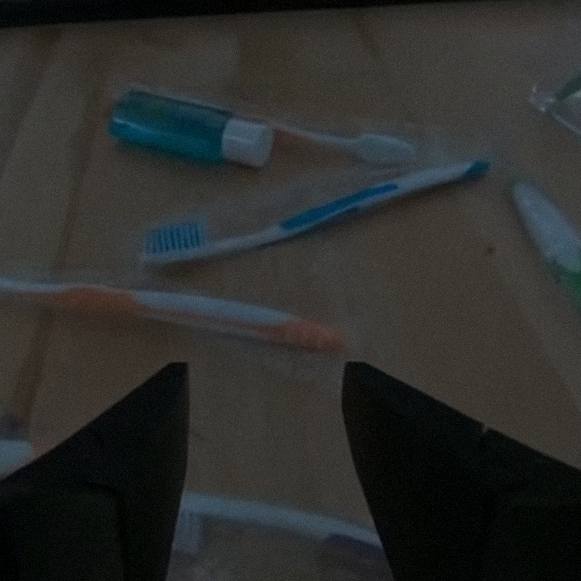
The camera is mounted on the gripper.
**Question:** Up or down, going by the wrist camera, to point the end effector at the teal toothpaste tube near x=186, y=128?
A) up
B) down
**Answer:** A

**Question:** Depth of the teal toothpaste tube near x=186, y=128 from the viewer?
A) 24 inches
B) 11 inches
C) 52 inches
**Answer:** B

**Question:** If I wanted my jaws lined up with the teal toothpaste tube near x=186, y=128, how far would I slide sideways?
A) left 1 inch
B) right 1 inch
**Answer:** A

